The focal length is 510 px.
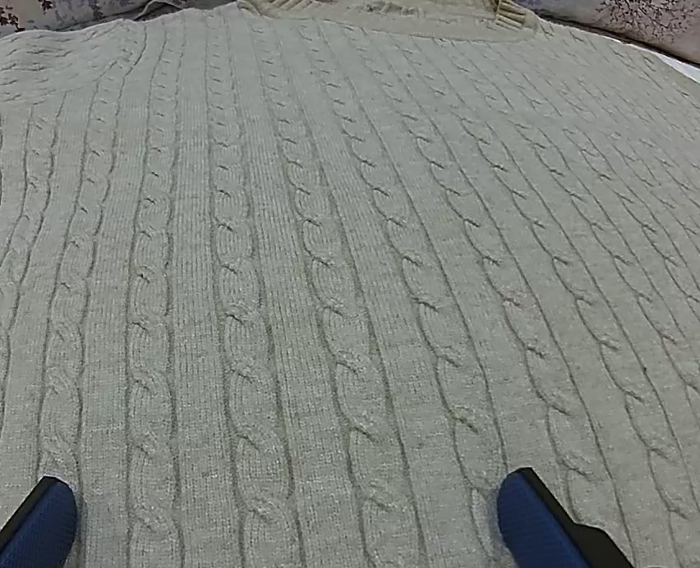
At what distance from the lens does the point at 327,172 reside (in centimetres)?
18.6

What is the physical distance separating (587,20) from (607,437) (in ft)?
1.48

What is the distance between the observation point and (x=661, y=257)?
171mm

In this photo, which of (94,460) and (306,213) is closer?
(94,460)

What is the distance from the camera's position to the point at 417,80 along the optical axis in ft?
0.83

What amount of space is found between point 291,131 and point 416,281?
0.10m

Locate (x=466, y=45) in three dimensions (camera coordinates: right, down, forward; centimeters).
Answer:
(8.0, -15.8, 30.5)

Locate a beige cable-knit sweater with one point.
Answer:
(331,312)

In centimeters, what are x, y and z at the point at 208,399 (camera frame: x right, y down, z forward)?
(-3.4, 2.8, 11.8)

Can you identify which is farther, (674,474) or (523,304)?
(523,304)

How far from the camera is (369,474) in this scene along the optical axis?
10.9 centimetres

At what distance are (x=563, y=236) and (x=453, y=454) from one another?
0.316ft

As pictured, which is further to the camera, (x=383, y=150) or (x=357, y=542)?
(x=383, y=150)

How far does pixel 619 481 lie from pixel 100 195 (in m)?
0.19

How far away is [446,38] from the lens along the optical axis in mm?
310

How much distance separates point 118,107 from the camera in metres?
0.22

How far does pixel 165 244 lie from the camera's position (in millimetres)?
154

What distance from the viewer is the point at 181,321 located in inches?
5.25
